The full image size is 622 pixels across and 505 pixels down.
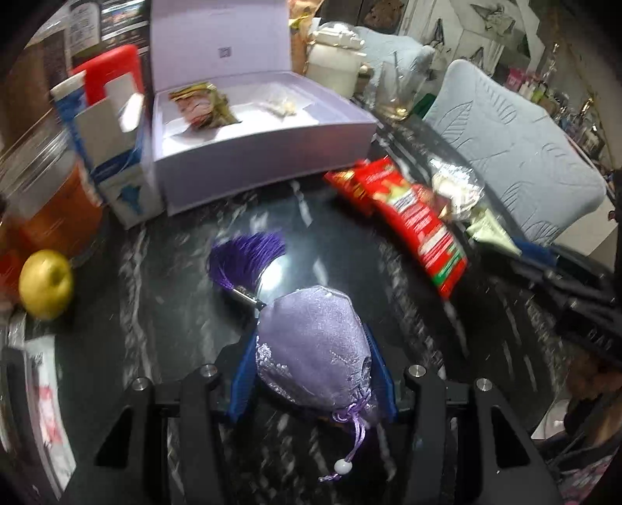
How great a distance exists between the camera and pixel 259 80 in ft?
0.965

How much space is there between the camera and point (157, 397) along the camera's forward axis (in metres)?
0.060

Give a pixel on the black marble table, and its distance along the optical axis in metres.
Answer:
(175, 311), 0.141 metres

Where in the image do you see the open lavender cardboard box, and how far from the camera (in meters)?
(268, 155), 0.190 meters

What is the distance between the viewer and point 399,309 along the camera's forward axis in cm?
16.8

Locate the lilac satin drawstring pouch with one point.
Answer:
[314,349]

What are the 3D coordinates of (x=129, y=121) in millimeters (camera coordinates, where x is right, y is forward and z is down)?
(-134, 114, -105)

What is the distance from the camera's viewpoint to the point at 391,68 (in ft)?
0.979

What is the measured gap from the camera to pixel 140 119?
13.6cm

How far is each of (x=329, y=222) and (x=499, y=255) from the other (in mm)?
139

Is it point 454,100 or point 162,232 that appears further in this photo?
point 454,100

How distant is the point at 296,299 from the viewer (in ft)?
0.321

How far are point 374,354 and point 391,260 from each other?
0.118m

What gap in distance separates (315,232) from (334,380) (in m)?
0.129

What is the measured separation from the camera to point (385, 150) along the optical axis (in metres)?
0.295

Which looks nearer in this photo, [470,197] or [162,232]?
[162,232]

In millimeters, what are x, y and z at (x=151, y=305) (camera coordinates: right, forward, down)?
(-111, 139, 30)

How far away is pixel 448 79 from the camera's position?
0.358 metres

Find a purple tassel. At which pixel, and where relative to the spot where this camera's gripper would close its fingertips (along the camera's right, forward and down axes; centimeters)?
(248, 256), offset (-4.0, 2.3, -3.9)

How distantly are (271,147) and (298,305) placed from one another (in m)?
0.148

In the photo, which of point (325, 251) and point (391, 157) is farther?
point (391, 157)
